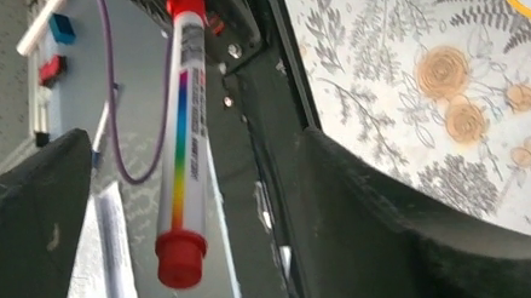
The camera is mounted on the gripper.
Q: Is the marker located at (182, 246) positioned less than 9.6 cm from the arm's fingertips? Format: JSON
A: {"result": true}
